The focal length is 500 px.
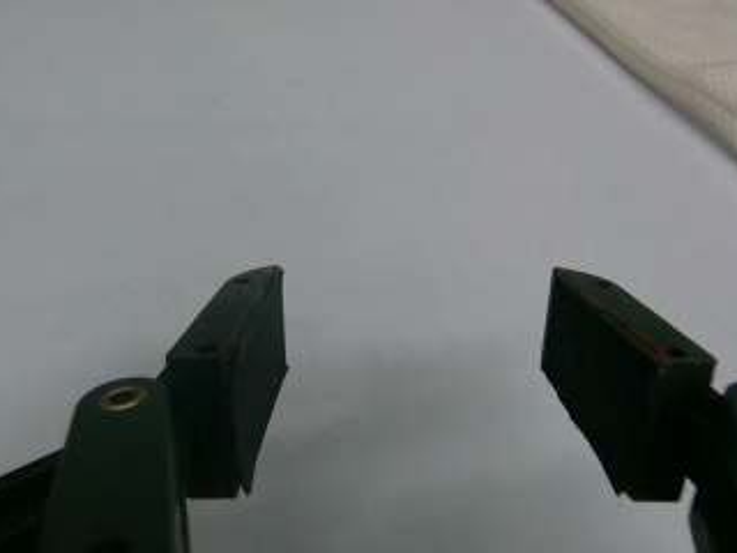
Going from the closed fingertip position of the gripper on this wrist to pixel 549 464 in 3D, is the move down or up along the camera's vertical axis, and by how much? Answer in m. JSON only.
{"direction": "down", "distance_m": 0.040}

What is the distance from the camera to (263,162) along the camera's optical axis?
7.23 inches

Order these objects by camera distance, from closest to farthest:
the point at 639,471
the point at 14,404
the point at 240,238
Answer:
the point at 639,471, the point at 14,404, the point at 240,238

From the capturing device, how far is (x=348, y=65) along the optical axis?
0.797 feet

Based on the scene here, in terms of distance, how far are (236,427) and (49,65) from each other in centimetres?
20.2

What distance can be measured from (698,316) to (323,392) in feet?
0.44

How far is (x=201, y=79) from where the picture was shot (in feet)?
0.70

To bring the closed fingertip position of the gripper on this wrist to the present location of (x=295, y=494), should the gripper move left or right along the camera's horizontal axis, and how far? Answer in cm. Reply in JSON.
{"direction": "left", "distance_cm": 2.6}

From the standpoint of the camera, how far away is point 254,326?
79 millimetres

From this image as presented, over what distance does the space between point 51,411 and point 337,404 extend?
0.216 ft

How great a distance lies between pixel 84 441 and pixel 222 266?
0.312 feet

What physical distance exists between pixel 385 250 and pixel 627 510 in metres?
0.10

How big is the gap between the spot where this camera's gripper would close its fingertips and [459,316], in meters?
0.04

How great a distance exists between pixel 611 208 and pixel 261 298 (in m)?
0.17

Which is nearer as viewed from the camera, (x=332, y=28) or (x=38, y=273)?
(x=38, y=273)

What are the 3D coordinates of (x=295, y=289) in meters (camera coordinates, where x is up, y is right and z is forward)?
(-0.004, -0.021, 0.148)

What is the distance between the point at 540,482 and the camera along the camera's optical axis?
122 mm

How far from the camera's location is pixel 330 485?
113 mm

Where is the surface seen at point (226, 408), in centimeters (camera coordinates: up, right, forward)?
(-1.8, -1.9, 6.8)

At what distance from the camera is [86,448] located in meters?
0.06

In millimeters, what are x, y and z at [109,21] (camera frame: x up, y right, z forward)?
(119, -121, 232)

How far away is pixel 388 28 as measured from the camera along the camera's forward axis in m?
0.28

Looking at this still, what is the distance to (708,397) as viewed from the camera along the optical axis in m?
0.07

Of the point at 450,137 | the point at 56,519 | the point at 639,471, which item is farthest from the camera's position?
the point at 450,137

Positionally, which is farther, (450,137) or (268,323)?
(450,137)

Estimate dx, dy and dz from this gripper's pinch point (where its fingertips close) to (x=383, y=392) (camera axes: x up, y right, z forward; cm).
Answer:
(-2.3, -0.6, 1.7)
